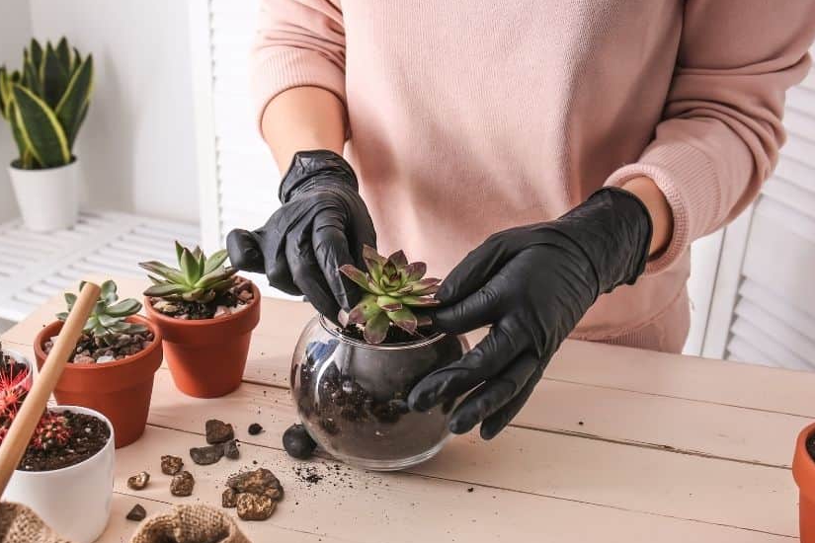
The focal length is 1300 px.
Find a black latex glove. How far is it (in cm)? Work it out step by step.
Pixel: (529, 303)
Edges: (425, 410), (628, 194)
Size in pixels = sqrt((628 - 425)^2 + (410 - 194)^2) = 296 px
True size: about 19.2 cm
Distance = focal length * true size / size in pixels = 1300 * 19.2 / 296 = 84.3 cm
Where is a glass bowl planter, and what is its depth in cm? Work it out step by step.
Pixel: (369, 394)
Edges: (293, 363), (449, 432)
Size in pixels = sqrt((449 - 293)^2 + (432 - 363)^2) = 171 px
True size: about 11.2 cm
Distance = focal length * true size / size in pixels = 1300 * 11.2 / 171 = 85.1 cm
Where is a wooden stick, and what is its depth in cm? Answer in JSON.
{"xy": [26, 422], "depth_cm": 71.2}
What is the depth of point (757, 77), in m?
0.98
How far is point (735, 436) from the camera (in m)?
0.93
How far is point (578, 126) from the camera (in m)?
1.00
